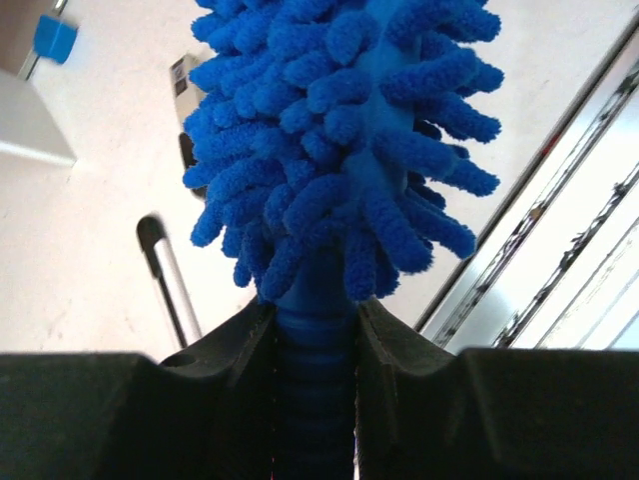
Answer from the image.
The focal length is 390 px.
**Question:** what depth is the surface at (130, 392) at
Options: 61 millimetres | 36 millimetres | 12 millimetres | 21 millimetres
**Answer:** 36 millimetres

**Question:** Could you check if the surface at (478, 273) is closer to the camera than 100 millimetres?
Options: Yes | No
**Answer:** No

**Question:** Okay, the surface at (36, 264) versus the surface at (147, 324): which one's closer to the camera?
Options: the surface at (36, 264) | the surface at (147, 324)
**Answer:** the surface at (147, 324)

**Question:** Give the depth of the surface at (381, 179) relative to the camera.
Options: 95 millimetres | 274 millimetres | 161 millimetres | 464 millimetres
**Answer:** 95 millimetres

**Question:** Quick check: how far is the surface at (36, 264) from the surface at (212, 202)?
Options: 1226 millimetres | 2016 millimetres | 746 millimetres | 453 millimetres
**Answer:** 453 millimetres

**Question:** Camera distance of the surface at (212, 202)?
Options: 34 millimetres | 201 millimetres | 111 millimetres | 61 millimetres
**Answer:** 111 millimetres

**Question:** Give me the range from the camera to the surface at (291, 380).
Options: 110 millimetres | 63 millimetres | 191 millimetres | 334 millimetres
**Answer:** 110 millimetres

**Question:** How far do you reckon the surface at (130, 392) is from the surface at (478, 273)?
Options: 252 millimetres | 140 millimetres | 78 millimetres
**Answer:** 252 millimetres

